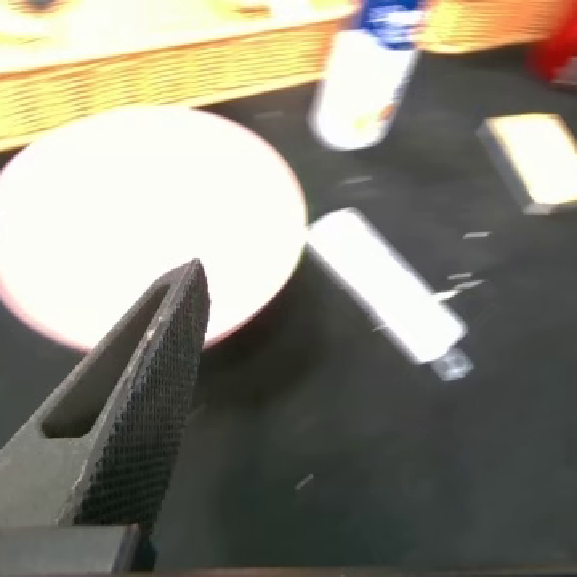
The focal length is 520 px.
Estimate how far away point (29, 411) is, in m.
0.272
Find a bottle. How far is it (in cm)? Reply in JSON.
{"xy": [372, 58], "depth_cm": 35.0}
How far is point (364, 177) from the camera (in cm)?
41.3
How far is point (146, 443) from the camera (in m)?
0.088
